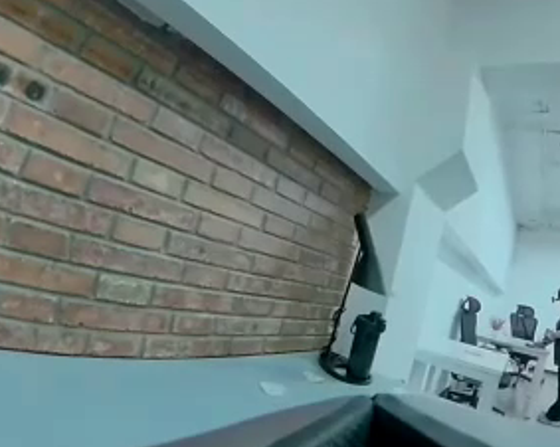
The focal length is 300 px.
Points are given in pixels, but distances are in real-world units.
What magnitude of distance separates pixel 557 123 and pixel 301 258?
341.4 centimetres

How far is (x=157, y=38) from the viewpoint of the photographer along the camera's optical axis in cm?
58.8

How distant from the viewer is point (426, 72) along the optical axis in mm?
1124

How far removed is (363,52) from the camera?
82.2cm

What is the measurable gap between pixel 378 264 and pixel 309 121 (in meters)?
0.473

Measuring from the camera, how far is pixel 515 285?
162.84 inches

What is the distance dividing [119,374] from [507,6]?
2.078m

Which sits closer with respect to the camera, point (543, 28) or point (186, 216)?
point (186, 216)

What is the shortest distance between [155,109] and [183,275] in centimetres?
35.9

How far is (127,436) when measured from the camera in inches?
14.28

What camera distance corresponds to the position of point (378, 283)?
0.841 metres

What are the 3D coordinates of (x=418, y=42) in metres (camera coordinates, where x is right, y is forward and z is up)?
(0.532, 1.063, 0.781)

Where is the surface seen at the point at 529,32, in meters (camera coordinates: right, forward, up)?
(1.099, 0.968, 0.964)

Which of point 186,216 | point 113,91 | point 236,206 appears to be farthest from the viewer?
point 236,206

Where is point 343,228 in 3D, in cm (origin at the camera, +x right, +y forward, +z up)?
(22.9, 108.1, -1.7)

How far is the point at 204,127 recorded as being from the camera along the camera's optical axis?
694mm

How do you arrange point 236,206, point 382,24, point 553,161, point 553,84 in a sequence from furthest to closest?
point 553,161
point 553,84
point 382,24
point 236,206

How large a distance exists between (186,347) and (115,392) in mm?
247

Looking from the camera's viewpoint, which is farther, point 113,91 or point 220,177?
point 220,177

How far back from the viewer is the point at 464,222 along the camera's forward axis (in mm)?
1716

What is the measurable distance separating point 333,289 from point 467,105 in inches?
36.83

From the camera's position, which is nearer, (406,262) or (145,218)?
(145,218)

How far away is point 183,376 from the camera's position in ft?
1.977
